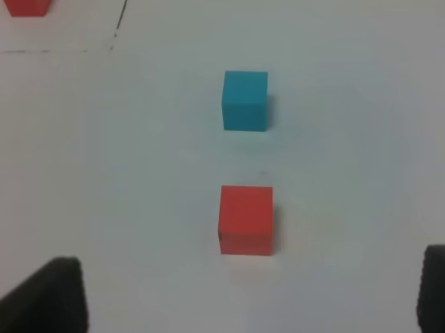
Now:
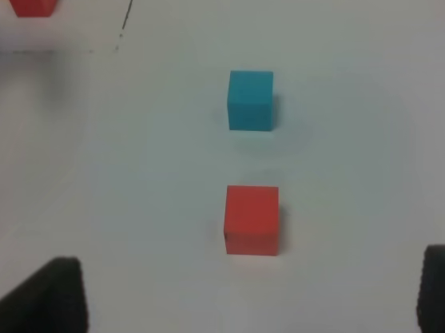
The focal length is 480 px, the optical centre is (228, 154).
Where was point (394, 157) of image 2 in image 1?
[388, 157]
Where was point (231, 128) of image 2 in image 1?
[225, 128]
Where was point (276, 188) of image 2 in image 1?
[271, 188]
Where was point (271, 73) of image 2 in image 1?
[265, 74]
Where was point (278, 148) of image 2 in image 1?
[272, 149]
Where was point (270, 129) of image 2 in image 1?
[264, 130]
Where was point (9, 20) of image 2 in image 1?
[2, 20]
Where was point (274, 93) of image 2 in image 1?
[268, 94]
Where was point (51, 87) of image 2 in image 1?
[45, 87]
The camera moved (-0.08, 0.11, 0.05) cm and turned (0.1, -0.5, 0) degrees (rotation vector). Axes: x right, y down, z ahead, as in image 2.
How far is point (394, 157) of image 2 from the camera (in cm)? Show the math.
Same point in image 1: (388, 157)
Lens distortion: small
Corrected for the turn = (388, 157) rotated by (-0.1, 0.5, 0) degrees = (393, 158)
Parallax in x = 393 − 394 = -1 px, too small to triangulate
Depth ≈ 43.2 cm
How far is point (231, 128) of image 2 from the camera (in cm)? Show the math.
Same point in image 1: (225, 128)
Lens distortion: small
Corrected for the turn = (225, 128) rotated by (-0.1, 0.5, 0) degrees = (229, 129)
Parallax in x = 229 − 231 = -2 px, too small to triangulate
Depth ≈ 45.7 cm
